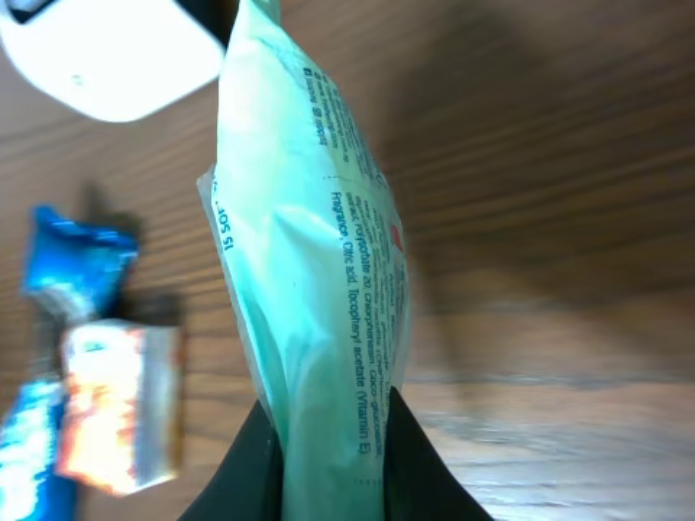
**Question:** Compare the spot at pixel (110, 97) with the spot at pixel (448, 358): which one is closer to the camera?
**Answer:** The spot at pixel (448, 358), I think.

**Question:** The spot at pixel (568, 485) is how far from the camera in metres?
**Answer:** It's 0.154 meters away.

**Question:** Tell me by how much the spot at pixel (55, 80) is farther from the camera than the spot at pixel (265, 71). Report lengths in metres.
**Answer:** Looks like 0.117 meters.

